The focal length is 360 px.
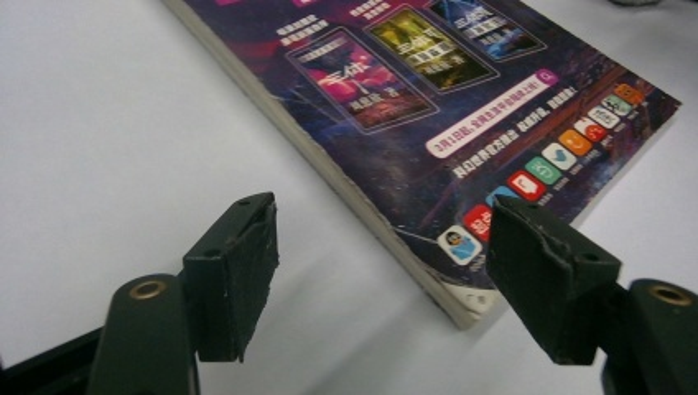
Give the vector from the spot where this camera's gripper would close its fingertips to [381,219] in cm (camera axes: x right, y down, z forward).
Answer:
(0.2, 0.0, 1.2)

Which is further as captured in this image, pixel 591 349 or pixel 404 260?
pixel 404 260

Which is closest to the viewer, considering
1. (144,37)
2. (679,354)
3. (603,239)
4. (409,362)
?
(679,354)

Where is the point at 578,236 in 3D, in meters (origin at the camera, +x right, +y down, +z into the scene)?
(0.048, 0.008, 0.074)

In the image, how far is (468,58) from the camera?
0.606ft

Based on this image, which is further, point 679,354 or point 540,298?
point 540,298

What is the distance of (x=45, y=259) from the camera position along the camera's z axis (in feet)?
0.365

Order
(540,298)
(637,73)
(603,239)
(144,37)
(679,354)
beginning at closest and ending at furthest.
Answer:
(679,354), (540,298), (603,239), (144,37), (637,73)

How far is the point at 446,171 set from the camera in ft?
0.466

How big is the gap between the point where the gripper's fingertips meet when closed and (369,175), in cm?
2.7

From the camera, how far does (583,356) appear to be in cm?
7.0

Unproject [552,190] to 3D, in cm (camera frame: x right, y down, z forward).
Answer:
(8.3, -0.3, 14.5)

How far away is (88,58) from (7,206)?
76 mm

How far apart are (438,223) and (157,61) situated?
144 mm

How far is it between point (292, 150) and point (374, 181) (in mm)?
38

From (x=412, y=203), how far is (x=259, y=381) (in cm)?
7.6

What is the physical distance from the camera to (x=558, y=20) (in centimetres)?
23.4

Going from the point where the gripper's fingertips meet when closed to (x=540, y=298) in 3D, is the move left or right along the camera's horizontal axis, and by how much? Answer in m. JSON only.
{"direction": "right", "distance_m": 0.031}

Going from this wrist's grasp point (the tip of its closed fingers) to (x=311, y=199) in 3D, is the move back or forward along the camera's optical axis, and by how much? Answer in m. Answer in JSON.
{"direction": "forward", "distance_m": 0.023}

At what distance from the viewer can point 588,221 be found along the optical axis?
0.491 feet

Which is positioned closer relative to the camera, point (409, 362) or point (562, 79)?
point (409, 362)

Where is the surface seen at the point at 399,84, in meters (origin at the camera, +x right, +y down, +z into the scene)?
(0.023, -0.053, 0.166)

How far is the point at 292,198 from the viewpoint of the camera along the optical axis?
0.135m

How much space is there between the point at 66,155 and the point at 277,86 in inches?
3.27

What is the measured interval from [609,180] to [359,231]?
0.371 feet

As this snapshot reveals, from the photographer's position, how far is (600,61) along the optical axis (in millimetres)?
201

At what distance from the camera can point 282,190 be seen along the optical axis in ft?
0.449
